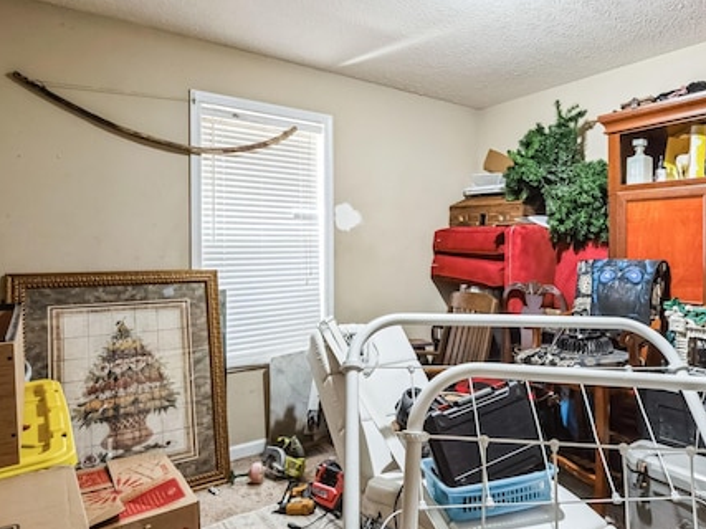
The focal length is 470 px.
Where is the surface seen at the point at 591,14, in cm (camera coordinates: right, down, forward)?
(120, -125, 219)

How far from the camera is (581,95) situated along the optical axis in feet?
10.1

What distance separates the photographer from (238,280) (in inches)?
119

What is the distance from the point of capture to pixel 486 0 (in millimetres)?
2139

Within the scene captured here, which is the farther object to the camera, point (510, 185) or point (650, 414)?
point (510, 185)

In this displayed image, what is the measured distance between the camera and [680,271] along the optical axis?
7.15ft

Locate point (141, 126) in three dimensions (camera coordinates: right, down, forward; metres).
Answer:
(-1.14, -0.76, 2.71)

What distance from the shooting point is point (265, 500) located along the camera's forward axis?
2.55 meters

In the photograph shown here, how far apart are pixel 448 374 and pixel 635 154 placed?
2.25 m

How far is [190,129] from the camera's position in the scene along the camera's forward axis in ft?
9.27

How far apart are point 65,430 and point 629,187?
2.67m

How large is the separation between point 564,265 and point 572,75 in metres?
1.31

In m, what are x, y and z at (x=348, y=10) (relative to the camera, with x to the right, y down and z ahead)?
(-0.01, -1.27, 2.33)

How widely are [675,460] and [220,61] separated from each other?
310 centimetres

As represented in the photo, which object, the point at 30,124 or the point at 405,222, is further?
the point at 405,222

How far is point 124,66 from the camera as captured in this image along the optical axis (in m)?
2.66

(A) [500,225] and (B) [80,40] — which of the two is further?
(A) [500,225]

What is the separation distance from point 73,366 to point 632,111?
10.4 feet

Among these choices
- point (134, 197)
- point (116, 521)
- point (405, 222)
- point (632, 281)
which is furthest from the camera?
point (405, 222)

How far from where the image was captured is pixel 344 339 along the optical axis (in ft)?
6.49

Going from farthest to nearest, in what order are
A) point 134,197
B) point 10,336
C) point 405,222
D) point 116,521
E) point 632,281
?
1. point 405,222
2. point 134,197
3. point 632,281
4. point 116,521
5. point 10,336

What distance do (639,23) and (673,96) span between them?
44cm

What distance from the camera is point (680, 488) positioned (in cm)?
173
